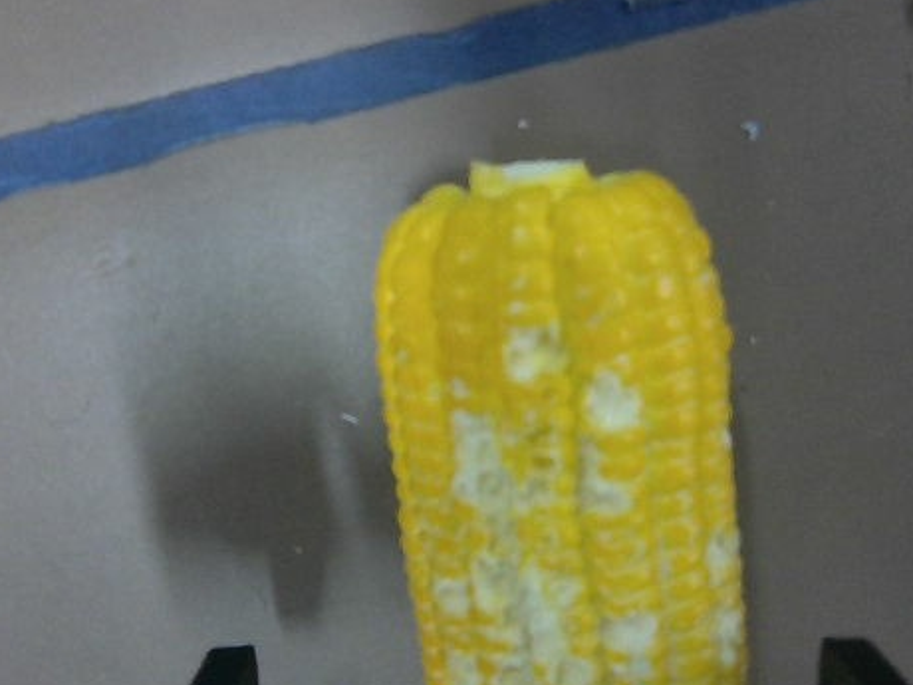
From the wrist cam's viewpoint, getting the tool on the corn seen at <558, 340> means going up.
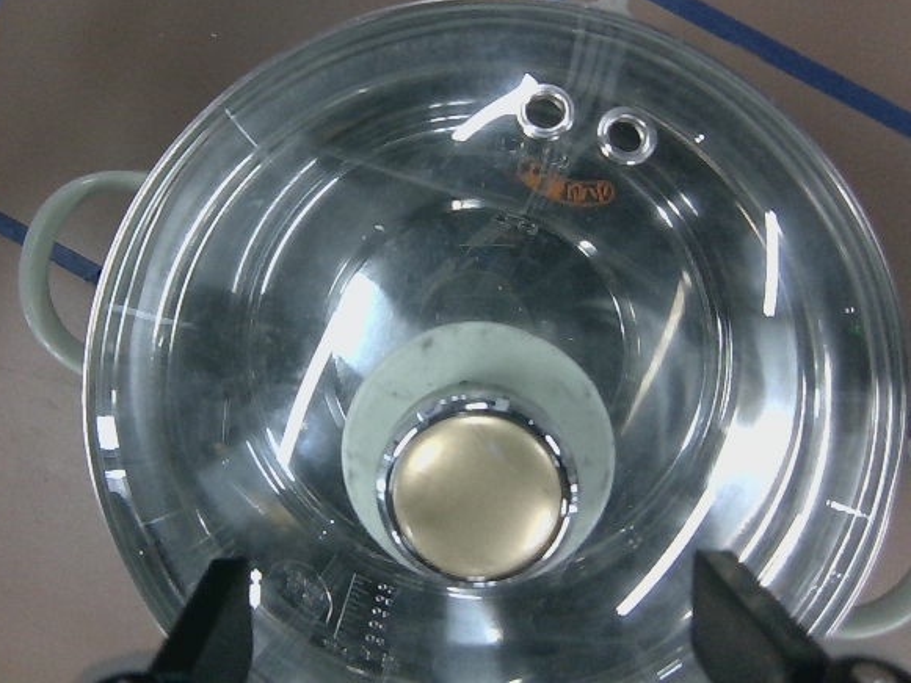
From the wrist cam's viewpoint, getting the tool on the lid seen at <634, 357> means going up.
